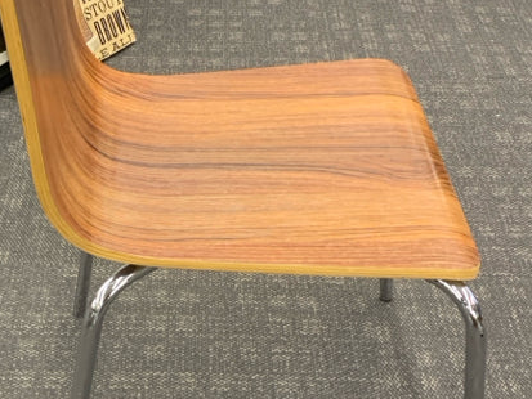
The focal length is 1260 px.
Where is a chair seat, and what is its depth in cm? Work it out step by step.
Location: (268, 175)
Edge pixels: (52, 187), (454, 191)
Span in the image = √((454 − 52)² + (191 − 187)²) = 402 px
Physical span ≈ 40.7 cm
Distance = focal length × physical span ÷ span in the image = 1260 × 40.7 ÷ 402 = 127.6 cm
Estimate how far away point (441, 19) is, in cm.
238.2
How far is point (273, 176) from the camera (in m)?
1.27
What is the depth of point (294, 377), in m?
1.63
